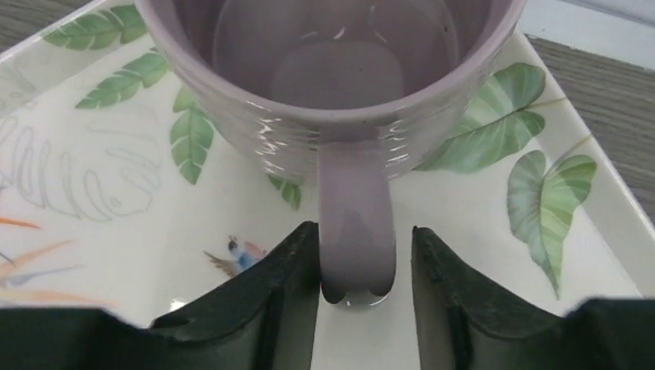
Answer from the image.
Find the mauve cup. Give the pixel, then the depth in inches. (x=345, y=24), 7 inches
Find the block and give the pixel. block not visible
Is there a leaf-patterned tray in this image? yes
